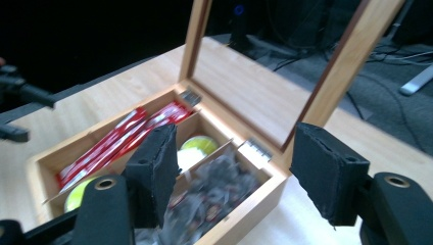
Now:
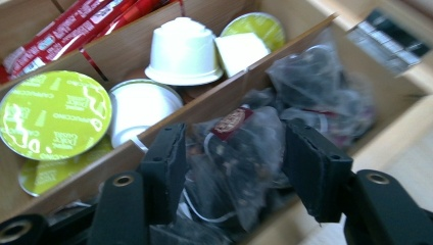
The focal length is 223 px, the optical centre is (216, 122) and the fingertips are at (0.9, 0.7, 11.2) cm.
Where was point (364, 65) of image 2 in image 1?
[248, 163]
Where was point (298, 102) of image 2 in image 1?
[216, 185]
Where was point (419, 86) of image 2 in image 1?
[267, 173]
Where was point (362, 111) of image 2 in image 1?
[251, 187]
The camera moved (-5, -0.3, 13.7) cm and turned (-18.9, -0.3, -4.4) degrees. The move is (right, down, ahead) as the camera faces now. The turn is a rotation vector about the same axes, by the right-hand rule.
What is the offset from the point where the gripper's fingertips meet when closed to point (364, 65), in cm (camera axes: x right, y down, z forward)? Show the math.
Match in image 1: (248, 163)
Lens distortion: small
Corrected for the turn = (248, 163) rotated by (18.9, 0.3, 4.4) degrees = (249, 91)
Shift in x = 249 - 364 = -115 px
Pixels from centre = 249 - 216 = 33 px
Depth = (focal length × move right - pixels from centre × move ahead) / shift = (223 × (-5) - 33 × 13.7) / (-115) = (-1115 - 452.1) / (-115) = -1567.1 / (-115) = 13.6 cm
Right of the camera = (x - centre x) × depth / focal length = (364 - 216) × 13.6 / 223 = 9.0 cm
Down from the camera = (y - centre y) × depth / focal length = (65 - 122) × 13.6 / 223 = -3.5 cm
From the fingertips = (right, down, depth) - fingertips = (9.0, -3.5, 13.6) - (0.9, 0.7, 11.2) = (8.1, -4.2, 2.4) cm
Is that point where the fingertips would close? no
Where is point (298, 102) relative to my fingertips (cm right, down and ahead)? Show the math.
Match in image 1: (216, 185)
Lens distortion: small
Corrected for the turn = (216, 185) rotated by (18.9, 0.3, 4.4) degrees = (215, 110)
Shift in x = 215 - 298 = -83 px
Pixels from centre = 215 - 216 = -1 px
Depth = (focal length × move right - pixels from centre × move ahead) / shift = (223 × (-5) - (-1) × 13.7) / (-83) = (-1115 - (-13.7)) / (-83) = -1101.3 / (-83) = 13.3 cm
Right of the camera = (x - centre x) × depth / focal length = (298 - 216) × 13.3 / 223 = 4.9 cm
Down from the camera = (y - centre y) × depth / focal length = (102 - 122) × 13.3 / 223 = -1.2 cm
From the fingertips = (right, down, depth) - fingertips = (4.9, -1.2, 13.3) - (0.9, 0.7, 11.2) = (4.0, -1.9, 2.1) cm
Is that point where the fingertips would close? no
